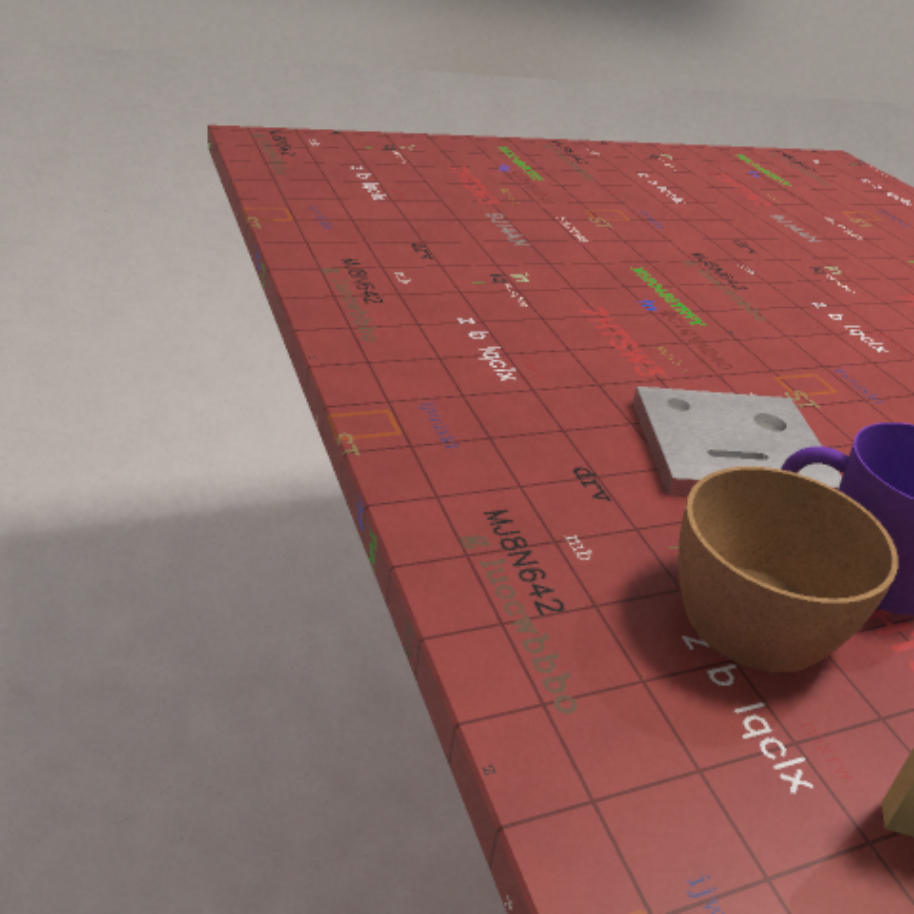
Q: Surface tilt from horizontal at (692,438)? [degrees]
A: 0
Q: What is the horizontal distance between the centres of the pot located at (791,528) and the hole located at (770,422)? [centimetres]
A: 19
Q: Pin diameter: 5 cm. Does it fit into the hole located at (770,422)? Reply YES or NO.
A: NO.
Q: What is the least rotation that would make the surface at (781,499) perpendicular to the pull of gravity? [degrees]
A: 84
